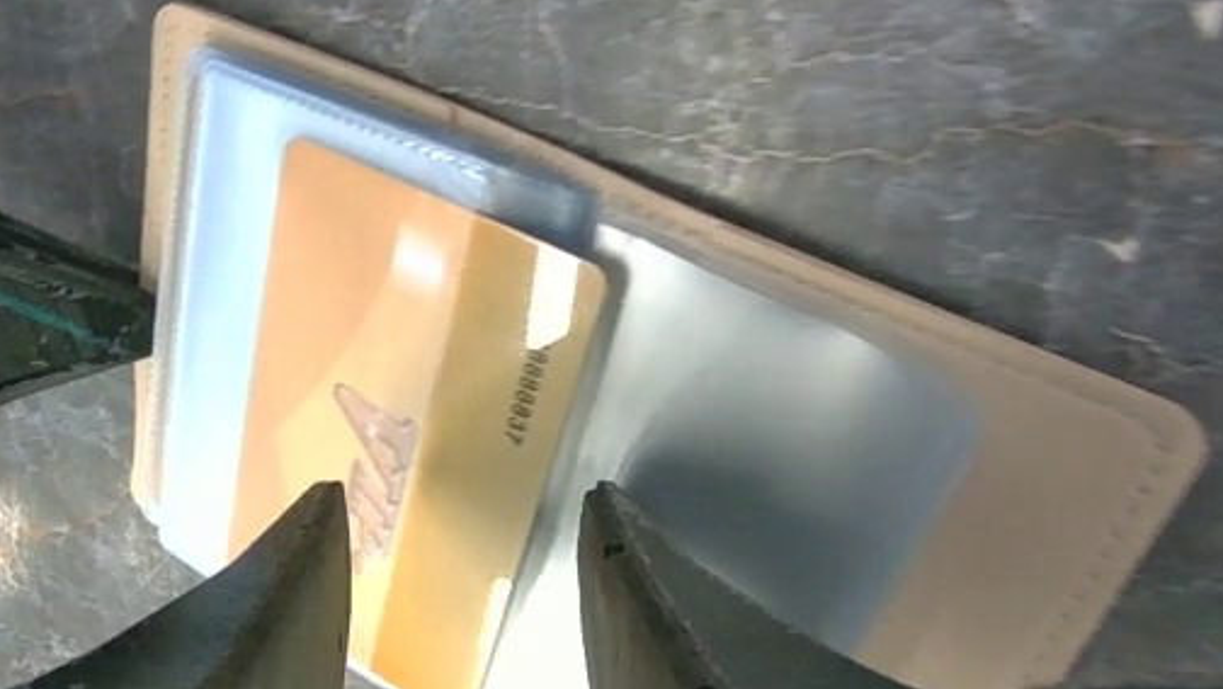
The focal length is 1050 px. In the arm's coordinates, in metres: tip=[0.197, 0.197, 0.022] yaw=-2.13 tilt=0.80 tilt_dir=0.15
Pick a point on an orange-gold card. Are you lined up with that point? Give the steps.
Orange-gold card: pixel (425, 314)
Where the gripper would land if lowered vertically: (493, 484)
Error right in the image ≈ -0.012 m
Error up in the image ≈ 0.024 m
Image right, in the arm's axes = (cos(yaw), sin(yaw)) = (cos(-2.13), sin(-2.13)) = (-0.531, -0.848)
Image up, in the arm's axes = (-sin(yaw), cos(yaw)) = (0.848, -0.531)
Move = error right · image right + error up · image up = -0.012 · (-0.531, -0.848) + 0.024 · (0.848, -0.531) = (0.027, -0.003) m
New position = tip + move = (0.197, 0.197) + (0.027, -0.003) = (0.224, 0.194) m
Distance to move = √(0.027² + (-0.003)²) = 0.027 m
Lined up (within 0.02 m)? 0.027 ≥ 0.02, so no
